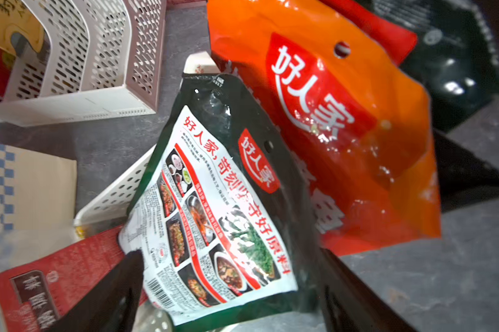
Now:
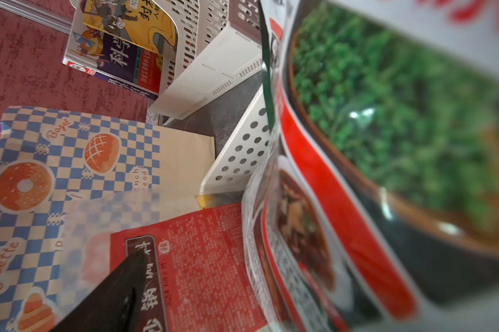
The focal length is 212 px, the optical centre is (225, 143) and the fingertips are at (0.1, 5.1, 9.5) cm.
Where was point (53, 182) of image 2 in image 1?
out of view
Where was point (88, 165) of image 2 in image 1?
out of view
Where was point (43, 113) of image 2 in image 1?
out of view
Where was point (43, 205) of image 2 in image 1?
out of view
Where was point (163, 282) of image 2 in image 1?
[56, 305]
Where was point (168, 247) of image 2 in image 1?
[56, 276]
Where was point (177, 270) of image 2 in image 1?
[66, 292]
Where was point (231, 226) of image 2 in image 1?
[110, 247]
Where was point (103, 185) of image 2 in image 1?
out of view
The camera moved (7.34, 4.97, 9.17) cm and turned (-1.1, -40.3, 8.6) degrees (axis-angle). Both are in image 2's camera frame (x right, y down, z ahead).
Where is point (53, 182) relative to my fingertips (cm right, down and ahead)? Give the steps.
Match in image 1: out of view, so can't triangulate
Depth by eye ~ 21.5 cm
Right of the camera ~ -17.6 cm
Down from the camera ~ 3.7 cm
Offset = (right, down, depth) - fingertips = (-17.6, 3.7, 21.5) - (0.1, 5.1, 9.5) = (-17.7, -1.4, 12.0) cm
If I closed now, would that point be between the fingertips? no
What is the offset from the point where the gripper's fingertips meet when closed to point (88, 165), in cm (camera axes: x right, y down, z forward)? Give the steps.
Match in image 1: out of view, so can't triangulate
Depth by eye ~ 24.0 cm
Right of the camera = (x - centre x) * depth / focal length = (88 - 225) * 24.0 / 212 = -15.5 cm
Down from the camera = (y - centre y) * depth / focal length = (165 - 143) * 24.0 / 212 = 2.5 cm
Offset = (right, down, depth) - fingertips = (-15.5, 2.5, 24.0) - (0.1, 5.1, 9.5) = (-15.6, -2.6, 14.5) cm
If I closed now, would that point be between the fingertips? no
